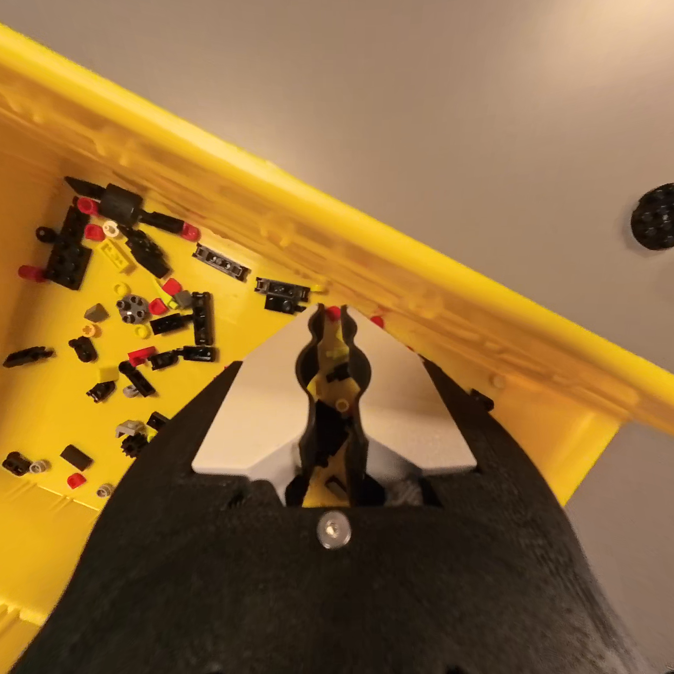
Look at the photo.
- the spot at column 648, row 156 depth: 5.7 inches
- the rod located at column 120, row 205 depth: 5.5 inches
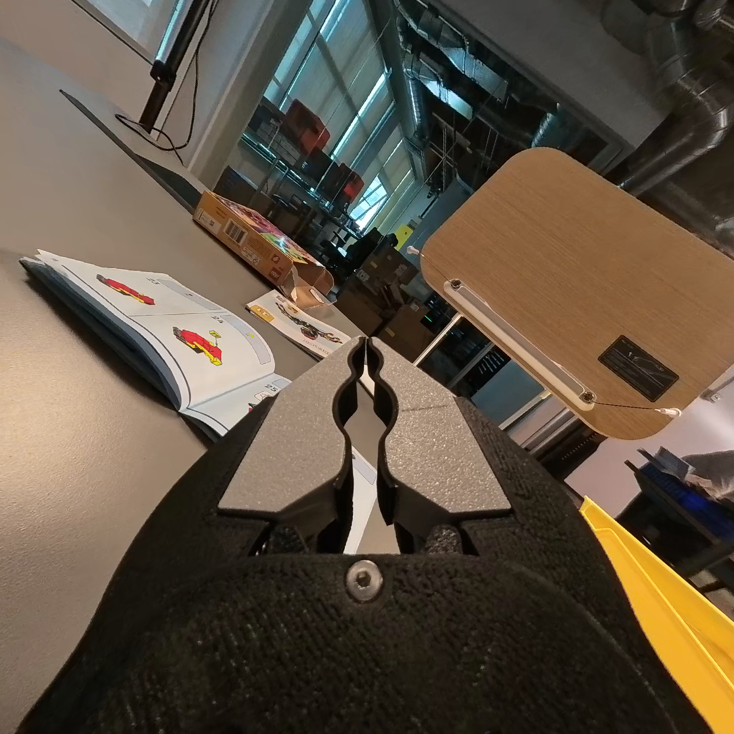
- the open cardboard box located at column 254, row 238 depth: 16.8 inches
- the folded leaflet located at column 302, row 325 depth: 15.6 inches
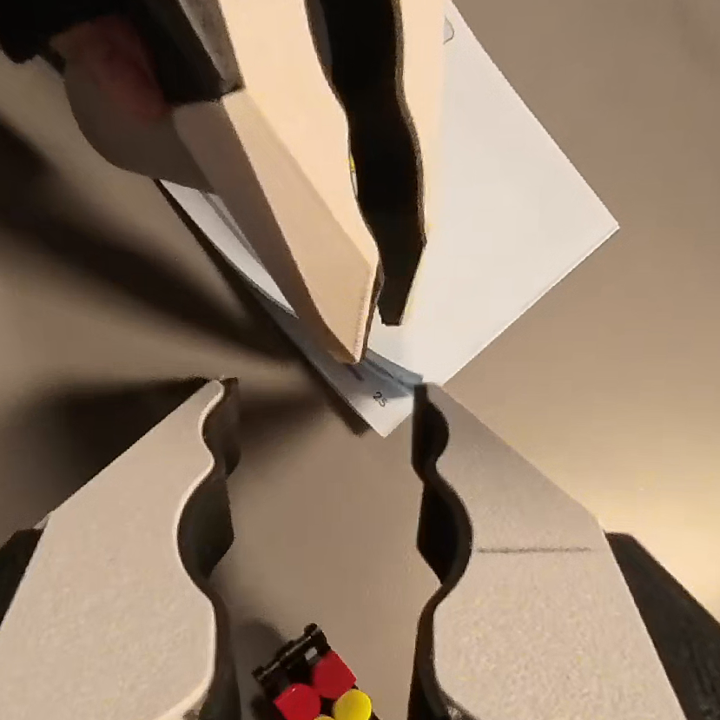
- the spot at column 509, row 3 depth: 8.8 inches
- the spot at column 694, row 347 depth: 8.3 inches
